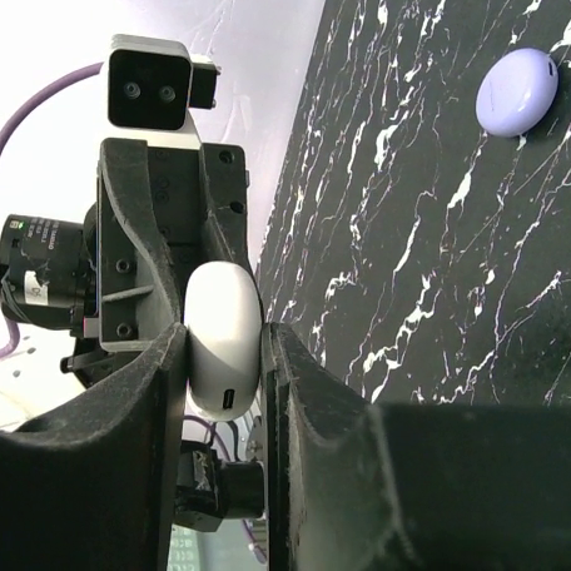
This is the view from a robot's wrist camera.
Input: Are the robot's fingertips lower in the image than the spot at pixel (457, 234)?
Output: yes
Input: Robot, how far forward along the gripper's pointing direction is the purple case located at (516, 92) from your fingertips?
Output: about 170 mm
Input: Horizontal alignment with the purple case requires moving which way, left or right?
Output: right
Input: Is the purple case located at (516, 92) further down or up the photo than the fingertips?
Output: up
